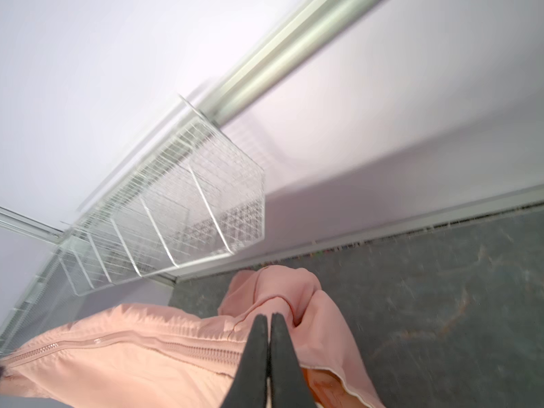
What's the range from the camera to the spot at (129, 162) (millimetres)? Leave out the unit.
413
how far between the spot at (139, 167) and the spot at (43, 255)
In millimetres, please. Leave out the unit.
590
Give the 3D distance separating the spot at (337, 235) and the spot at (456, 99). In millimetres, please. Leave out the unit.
329
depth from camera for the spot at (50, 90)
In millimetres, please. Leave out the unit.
318
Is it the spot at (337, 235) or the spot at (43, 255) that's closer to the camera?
spot at (337, 235)
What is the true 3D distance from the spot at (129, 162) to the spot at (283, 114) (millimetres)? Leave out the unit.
298
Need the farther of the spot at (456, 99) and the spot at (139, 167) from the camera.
spot at (139, 167)
